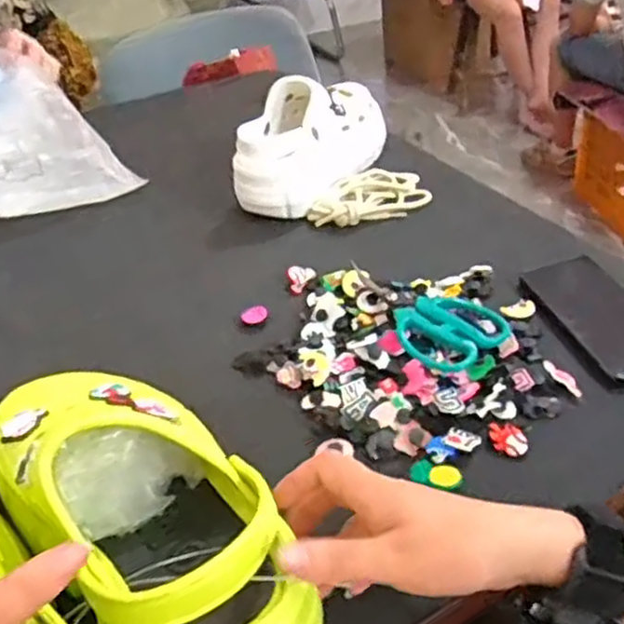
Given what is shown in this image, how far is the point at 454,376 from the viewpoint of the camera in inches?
20.88

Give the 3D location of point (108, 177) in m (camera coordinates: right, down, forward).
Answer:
(-0.235, -0.161, 0.887)

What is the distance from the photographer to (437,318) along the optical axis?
56.2cm

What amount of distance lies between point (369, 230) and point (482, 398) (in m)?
0.298

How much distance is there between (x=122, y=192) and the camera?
0.902m

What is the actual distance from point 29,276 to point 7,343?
118mm

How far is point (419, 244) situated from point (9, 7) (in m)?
0.908

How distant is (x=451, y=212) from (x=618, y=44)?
1.578 meters

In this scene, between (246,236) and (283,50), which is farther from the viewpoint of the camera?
(283,50)

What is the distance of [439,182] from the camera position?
0.812 metres

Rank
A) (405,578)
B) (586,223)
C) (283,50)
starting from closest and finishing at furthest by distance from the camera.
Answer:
(405,578), (283,50), (586,223)

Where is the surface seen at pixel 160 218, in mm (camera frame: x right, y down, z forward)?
(-170, -109, 856)

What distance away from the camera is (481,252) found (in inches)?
26.77

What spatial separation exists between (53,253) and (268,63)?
0.877 meters

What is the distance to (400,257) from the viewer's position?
2.305ft

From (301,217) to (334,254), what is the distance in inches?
3.36

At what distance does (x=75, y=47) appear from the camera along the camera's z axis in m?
1.258

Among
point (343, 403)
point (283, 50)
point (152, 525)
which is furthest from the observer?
point (283, 50)

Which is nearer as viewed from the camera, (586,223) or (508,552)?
(508,552)

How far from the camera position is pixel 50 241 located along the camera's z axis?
0.848m

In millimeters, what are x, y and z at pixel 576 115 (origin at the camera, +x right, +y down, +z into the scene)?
(873, -647, 2188)

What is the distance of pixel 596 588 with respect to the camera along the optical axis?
316 millimetres

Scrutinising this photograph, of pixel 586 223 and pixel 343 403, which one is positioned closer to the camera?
pixel 343 403
